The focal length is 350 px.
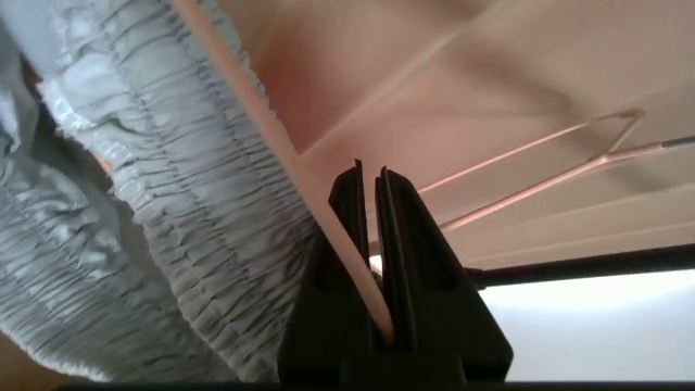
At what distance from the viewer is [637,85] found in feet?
1.471

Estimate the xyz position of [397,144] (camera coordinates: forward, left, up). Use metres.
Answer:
(0.613, -0.094, 0.088)

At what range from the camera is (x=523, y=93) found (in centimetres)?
47.5

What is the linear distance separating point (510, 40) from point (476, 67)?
5.2cm

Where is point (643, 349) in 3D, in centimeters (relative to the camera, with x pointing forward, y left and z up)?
(91.6, -78.6, -40.1)

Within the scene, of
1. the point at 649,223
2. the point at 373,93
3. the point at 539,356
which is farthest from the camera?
the point at 539,356

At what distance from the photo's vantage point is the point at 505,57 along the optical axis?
1.350ft

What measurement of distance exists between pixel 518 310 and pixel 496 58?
39.36 inches

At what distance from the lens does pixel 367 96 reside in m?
0.488

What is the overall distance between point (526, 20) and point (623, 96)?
0.225m

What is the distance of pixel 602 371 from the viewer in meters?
0.971

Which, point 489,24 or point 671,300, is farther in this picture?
point 671,300

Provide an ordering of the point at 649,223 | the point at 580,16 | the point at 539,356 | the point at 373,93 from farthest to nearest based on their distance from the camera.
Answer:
the point at 539,356, the point at 649,223, the point at 373,93, the point at 580,16

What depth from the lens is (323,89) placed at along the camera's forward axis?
1.565 ft

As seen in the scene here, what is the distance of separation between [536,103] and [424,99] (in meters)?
0.160

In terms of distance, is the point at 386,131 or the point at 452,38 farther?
the point at 386,131

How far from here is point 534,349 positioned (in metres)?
1.113

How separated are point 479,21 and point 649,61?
0.222m

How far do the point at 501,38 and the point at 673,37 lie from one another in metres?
0.177

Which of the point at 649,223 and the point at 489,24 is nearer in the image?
the point at 489,24

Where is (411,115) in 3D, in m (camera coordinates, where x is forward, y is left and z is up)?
(0.532, -0.101, 0.121)

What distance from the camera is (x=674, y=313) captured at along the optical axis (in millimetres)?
872

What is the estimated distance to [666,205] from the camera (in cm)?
72.0
